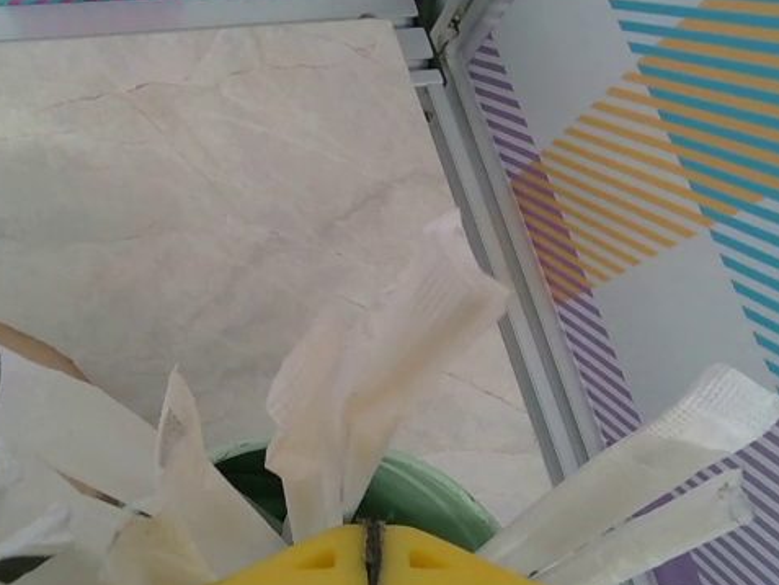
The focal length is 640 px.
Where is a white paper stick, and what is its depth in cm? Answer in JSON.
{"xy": [724, 412], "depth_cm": 9.8}
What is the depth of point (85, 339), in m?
0.273
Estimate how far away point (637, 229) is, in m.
0.330
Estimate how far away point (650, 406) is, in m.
0.347
